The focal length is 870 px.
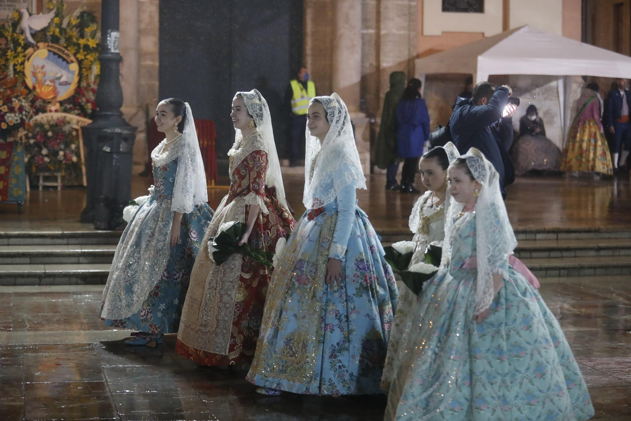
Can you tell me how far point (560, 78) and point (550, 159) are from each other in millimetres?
1492

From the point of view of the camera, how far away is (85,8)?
1333 cm

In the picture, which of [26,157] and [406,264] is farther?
[26,157]

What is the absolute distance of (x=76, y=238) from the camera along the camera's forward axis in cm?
817

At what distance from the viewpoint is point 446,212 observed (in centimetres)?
409

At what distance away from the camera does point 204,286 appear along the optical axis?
4.99 meters

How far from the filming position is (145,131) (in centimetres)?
1425

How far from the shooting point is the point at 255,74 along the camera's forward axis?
50.0ft

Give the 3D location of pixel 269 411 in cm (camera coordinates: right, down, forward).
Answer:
(-23, 99, 429)

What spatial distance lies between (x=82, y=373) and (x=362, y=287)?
172 centimetres

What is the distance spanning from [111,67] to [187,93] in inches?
244

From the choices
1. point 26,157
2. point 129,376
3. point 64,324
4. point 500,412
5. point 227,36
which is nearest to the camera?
point 500,412

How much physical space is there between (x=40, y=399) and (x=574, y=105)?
43.8 feet

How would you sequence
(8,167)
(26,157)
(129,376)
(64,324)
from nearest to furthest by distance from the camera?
(129,376), (64,324), (8,167), (26,157)

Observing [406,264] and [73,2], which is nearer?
[406,264]

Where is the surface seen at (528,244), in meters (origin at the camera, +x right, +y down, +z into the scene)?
(2.12, 0.34, 8.67)

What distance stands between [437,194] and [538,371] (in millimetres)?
1041

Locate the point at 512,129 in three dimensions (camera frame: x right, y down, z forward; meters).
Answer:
(1.96, -0.81, 8.70)

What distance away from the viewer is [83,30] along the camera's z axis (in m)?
12.5

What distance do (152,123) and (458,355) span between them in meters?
10.1

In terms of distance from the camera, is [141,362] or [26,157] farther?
[26,157]

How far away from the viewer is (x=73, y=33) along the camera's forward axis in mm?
12219

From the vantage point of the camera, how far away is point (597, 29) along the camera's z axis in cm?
1869
